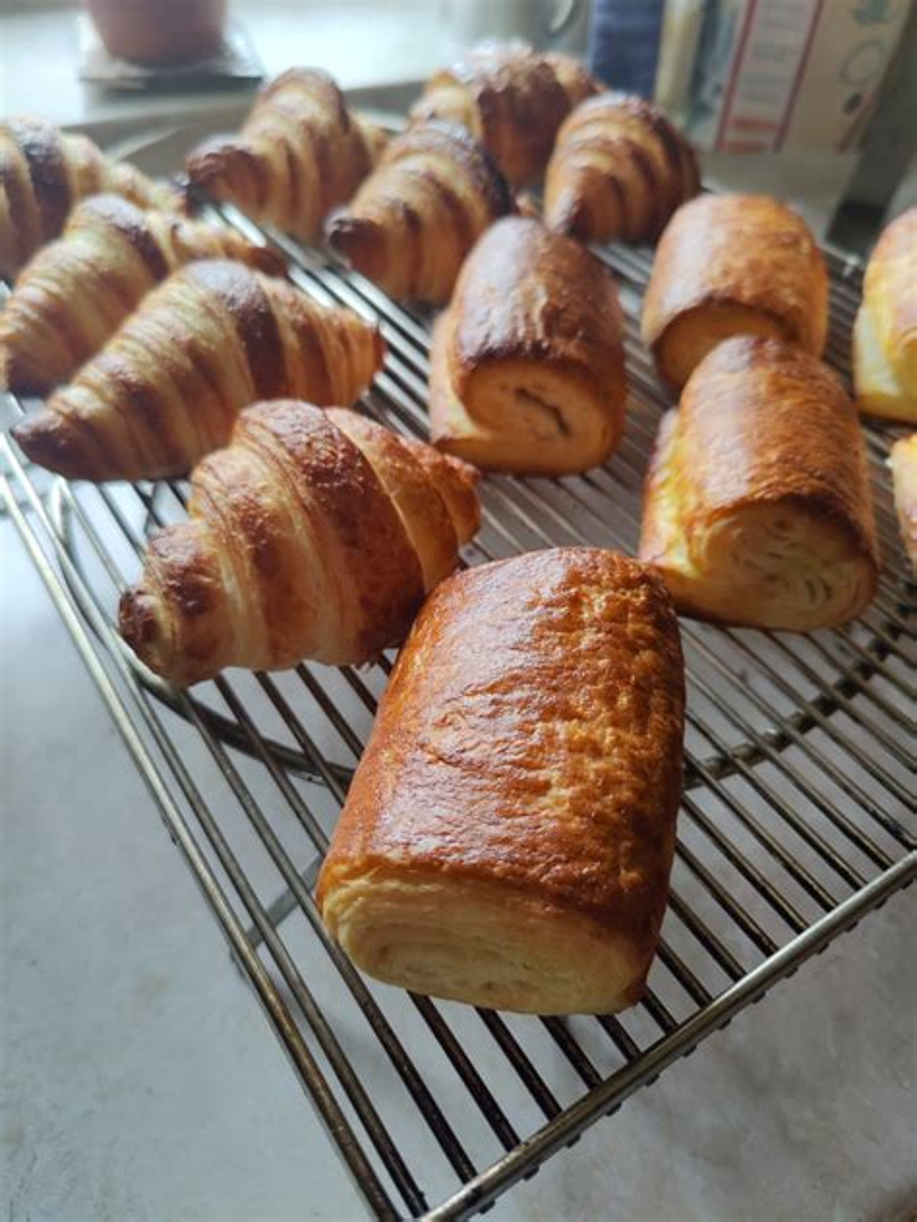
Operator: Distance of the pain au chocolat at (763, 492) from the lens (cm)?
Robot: I'd say 38.5 cm.
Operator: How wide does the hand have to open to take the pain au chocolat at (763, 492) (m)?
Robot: About 0.065 m across.
